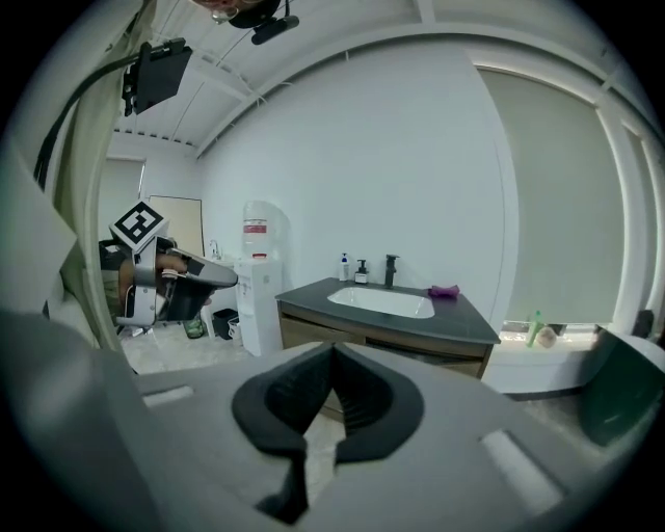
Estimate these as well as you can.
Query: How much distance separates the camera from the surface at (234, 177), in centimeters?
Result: 147.7 cm.
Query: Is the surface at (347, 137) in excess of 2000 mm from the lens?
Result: No.
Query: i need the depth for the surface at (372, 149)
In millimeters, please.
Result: 800 mm.
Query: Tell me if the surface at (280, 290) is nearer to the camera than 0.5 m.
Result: No.
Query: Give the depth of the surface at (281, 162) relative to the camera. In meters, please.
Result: 1.128 m.
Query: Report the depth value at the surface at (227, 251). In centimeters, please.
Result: 165.2 cm.
